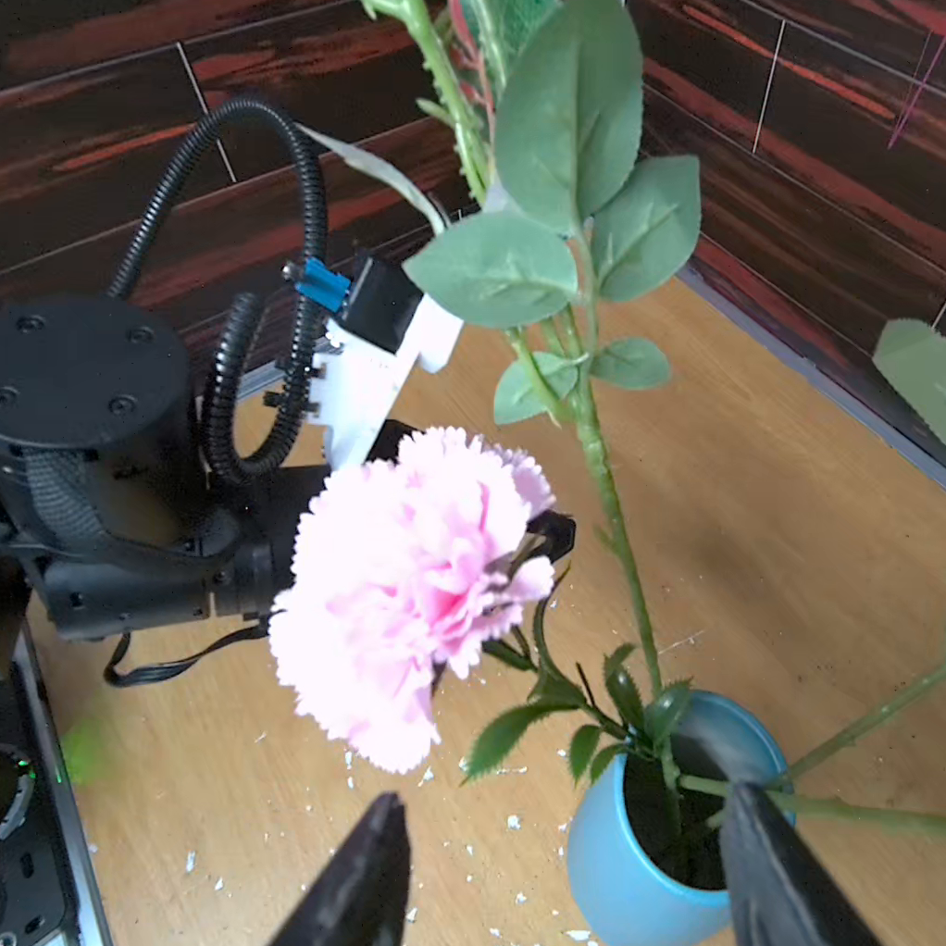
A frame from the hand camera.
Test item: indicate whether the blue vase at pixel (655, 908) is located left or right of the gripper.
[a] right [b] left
a
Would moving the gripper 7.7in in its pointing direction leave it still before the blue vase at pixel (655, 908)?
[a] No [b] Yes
a
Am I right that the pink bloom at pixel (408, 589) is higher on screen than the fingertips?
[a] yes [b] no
a
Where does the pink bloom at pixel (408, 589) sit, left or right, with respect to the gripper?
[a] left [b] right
a
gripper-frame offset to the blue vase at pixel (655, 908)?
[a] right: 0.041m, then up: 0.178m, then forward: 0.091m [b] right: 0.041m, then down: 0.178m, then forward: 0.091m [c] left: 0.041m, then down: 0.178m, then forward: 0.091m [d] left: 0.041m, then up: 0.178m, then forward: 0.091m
b
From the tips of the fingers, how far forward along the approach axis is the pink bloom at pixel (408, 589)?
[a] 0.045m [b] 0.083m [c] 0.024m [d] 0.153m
a
